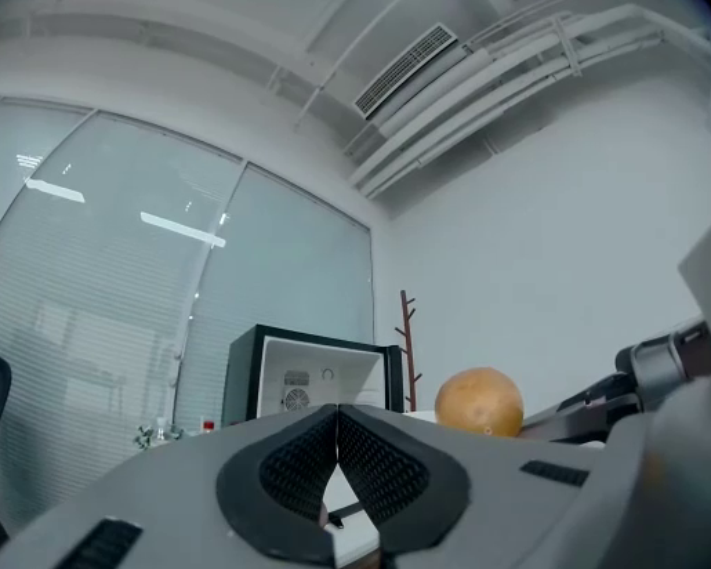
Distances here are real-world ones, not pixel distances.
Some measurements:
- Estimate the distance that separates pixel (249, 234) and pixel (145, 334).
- about 0.7 m
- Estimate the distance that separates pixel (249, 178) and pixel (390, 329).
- about 1.3 m
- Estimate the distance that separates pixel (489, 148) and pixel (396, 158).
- about 0.7 m
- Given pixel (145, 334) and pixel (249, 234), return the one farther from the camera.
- pixel (249, 234)
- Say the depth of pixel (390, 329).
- about 1.4 m
